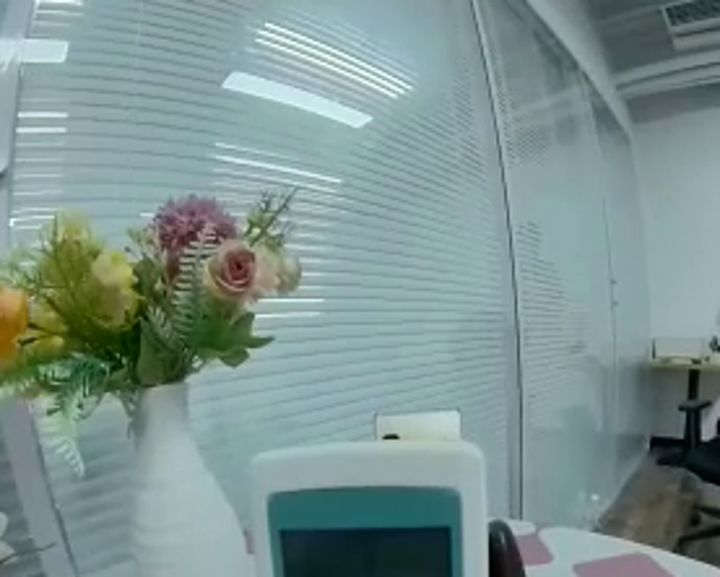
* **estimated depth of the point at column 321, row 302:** 64.7 cm.
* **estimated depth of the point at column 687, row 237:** 232.7 cm.
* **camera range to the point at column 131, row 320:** 26.4 cm.
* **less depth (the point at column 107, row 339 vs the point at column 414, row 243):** The point at column 107, row 339.
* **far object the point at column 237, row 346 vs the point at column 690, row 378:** The point at column 690, row 378.
